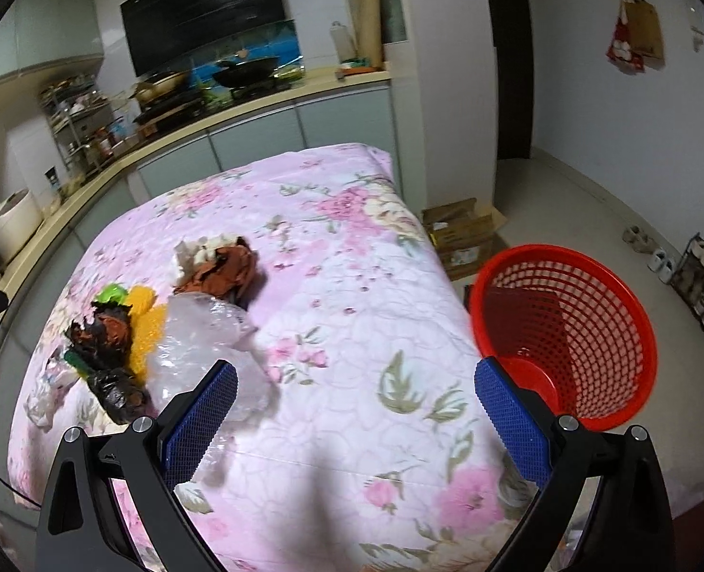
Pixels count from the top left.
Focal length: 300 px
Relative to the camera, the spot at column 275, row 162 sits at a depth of 52.6 centimeters.
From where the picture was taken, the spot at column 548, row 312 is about 31.1 centimeters away.
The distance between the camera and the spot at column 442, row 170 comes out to 99.8 centimeters.
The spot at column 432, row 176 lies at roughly 101.3 centimeters from the camera.
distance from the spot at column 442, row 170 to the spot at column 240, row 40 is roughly 128.6 centimeters
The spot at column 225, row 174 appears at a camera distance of 54.0 centimeters.
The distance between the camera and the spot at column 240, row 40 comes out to 107.4 centimeters.
